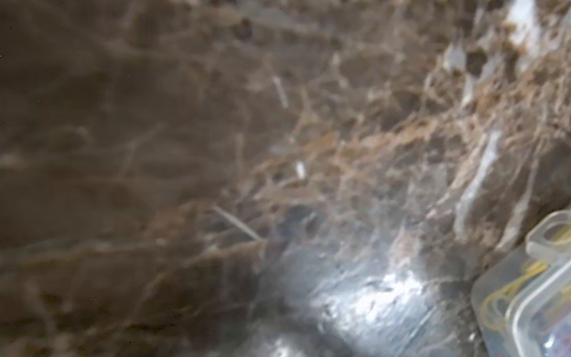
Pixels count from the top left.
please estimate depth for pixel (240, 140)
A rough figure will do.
Roughly 8 cm from the viewpoint.
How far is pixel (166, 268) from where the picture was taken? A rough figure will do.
Approximately 8 cm.
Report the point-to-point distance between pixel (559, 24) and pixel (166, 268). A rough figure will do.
Somewhere around 9 cm.
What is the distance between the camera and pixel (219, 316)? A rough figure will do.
I'd estimate 8 cm.
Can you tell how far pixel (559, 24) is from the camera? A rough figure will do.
The depth is 9 cm.
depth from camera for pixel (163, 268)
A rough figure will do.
Pixel (163, 268) sits about 8 cm away.
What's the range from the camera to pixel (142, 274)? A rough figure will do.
It's 8 cm away.
